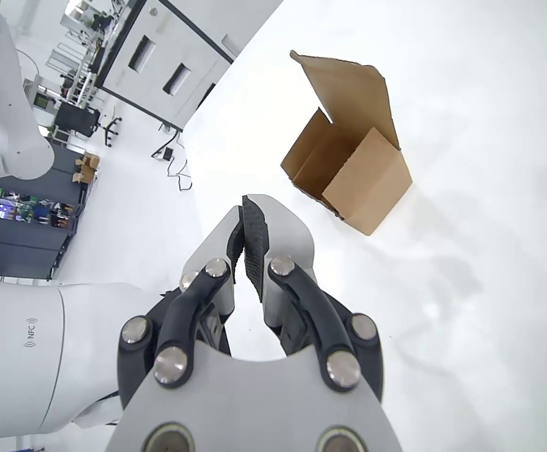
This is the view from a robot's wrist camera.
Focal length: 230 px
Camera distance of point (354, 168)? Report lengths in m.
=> 0.193 m
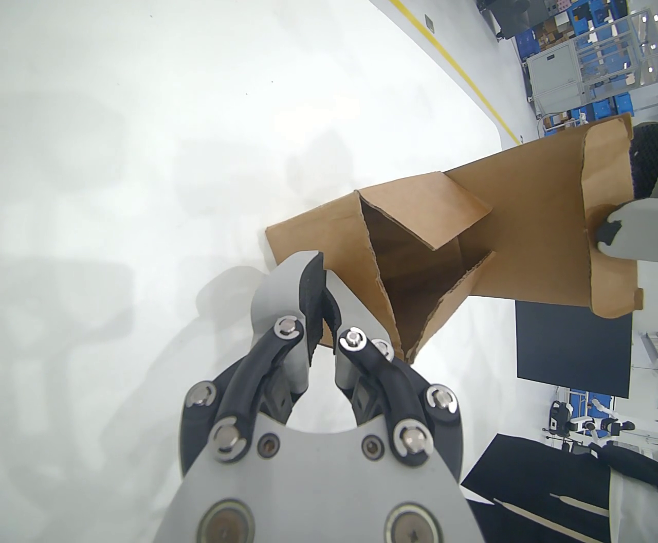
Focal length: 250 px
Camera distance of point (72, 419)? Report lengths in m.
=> 0.095 m
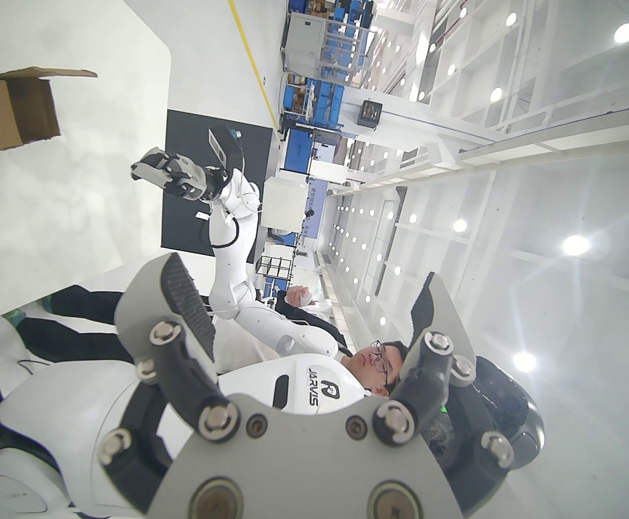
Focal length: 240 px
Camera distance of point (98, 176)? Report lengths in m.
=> 0.484 m
